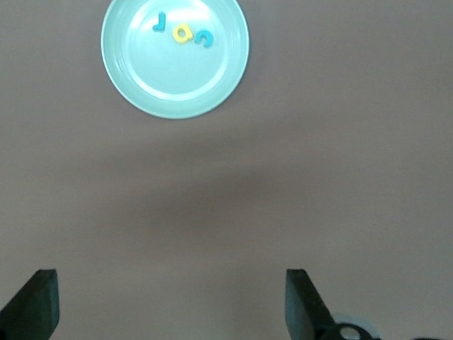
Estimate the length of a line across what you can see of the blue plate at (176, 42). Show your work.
True span ≈ 19.7 cm
Edges: (102, 43), (248, 43)
Span in pixels = 248 - 102 = 146 px
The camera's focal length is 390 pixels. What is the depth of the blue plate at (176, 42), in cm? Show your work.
Depth = focal length × true span / span in pixels = 390 × 19.7 / 146 = 52.6 cm
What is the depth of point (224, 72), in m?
0.537
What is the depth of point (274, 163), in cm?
57.5
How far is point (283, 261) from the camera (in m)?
0.606
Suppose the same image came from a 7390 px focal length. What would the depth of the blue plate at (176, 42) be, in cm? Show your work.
Depth = focal length × true span / span in pixels = 7390 × 19.7 / 146 = 997.1 cm
